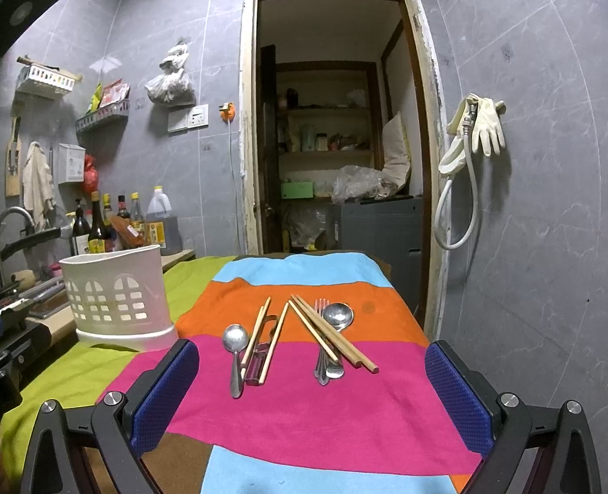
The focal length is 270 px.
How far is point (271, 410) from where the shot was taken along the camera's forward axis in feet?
0.650

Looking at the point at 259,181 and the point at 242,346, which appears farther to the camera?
the point at 259,181

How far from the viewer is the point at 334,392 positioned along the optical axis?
0.714 feet

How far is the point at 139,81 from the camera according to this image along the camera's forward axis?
83.6 centimetres

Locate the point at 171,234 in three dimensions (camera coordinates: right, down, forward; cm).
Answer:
(-47.1, -4.8, 87.8)

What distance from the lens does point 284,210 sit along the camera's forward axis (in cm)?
215.8

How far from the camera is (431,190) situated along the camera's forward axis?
956mm

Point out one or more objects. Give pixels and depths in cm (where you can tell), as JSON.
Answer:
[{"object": "cloth", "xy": [312, 409], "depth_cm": 19.8}, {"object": "spoons", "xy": [235, 343], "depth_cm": 30.5}, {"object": "gloves", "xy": [488, 128], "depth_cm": 59.6}, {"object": "chopsticks", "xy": [334, 338], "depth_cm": 30.0}, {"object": "basket", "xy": [117, 294], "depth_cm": 27.3}, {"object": "wall", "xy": [554, 189]}]

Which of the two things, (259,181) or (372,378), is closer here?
(372,378)

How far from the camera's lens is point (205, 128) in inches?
34.75

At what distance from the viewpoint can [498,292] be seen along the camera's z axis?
0.710m

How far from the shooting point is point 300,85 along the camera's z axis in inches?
79.98

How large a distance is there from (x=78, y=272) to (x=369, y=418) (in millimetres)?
374

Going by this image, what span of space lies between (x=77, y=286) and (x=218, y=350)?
219 mm

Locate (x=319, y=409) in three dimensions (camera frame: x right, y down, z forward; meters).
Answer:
(0.013, 0.136, 0.197)

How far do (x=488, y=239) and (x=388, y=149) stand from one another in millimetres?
1185

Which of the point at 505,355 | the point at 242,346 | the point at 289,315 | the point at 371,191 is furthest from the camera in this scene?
the point at 371,191

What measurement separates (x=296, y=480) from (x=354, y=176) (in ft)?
4.753
